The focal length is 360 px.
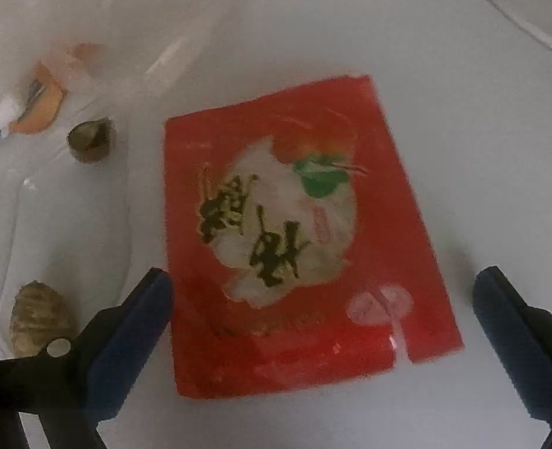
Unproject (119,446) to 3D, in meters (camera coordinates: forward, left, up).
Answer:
(0.116, 0.065, -0.090)

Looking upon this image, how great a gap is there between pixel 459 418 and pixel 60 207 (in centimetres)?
19.1

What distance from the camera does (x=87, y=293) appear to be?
0.140 metres

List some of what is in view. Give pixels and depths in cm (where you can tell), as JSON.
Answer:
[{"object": "red snack wrapper", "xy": [299, 229], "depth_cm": 12.5}, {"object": "clear plastic tray", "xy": [16, 224]}]

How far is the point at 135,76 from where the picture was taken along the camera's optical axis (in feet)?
0.596

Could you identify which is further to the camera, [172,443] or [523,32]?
[523,32]

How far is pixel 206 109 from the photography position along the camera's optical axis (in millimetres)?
161

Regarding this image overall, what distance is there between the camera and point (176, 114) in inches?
6.47

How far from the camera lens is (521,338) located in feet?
0.235

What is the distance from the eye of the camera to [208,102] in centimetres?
16.2

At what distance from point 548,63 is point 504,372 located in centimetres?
14.9

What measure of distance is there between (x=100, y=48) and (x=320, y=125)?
170 millimetres

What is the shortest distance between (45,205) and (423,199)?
180 millimetres

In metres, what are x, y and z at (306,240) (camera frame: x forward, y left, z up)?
(0.123, -0.010, -0.005)

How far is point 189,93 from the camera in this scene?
0.167 metres

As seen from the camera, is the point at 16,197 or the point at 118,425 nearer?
the point at 118,425

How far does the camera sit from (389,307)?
0.111 meters

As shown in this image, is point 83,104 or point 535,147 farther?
point 83,104
